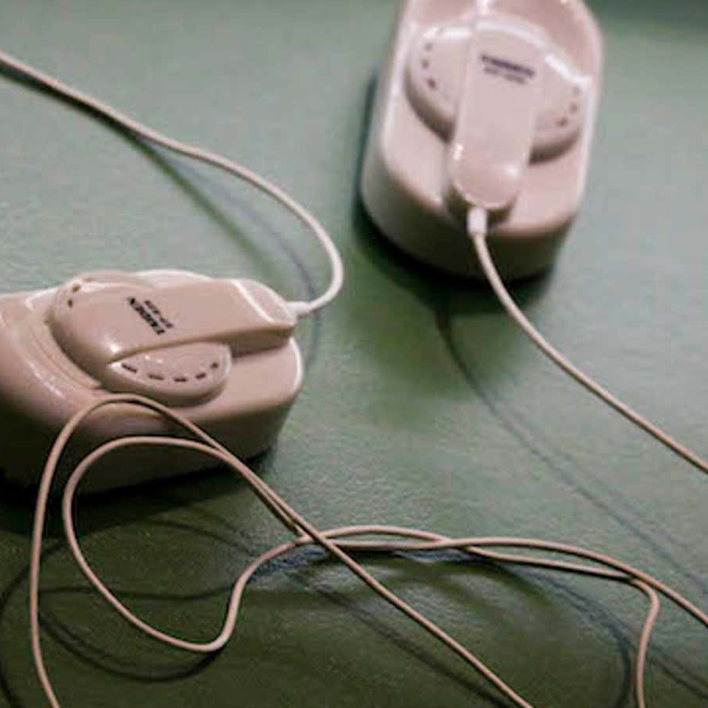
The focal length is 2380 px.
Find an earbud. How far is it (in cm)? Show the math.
Pixel: (495, 102)
Opposite edges: (470, 19), (518, 196)
Span in the image = sqrt((518 - 470)^2 + (196 - 19)^2) = 183 px
Real span ≈ 4.8 cm
Depth = focal length * real span / span in the image = 2380 * 4.8 / 183 = 62.4 cm
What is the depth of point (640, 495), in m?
0.56
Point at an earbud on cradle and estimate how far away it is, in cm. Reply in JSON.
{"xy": [121, 354], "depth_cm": 52.1}
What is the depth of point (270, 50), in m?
0.68
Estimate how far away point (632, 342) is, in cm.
60.8
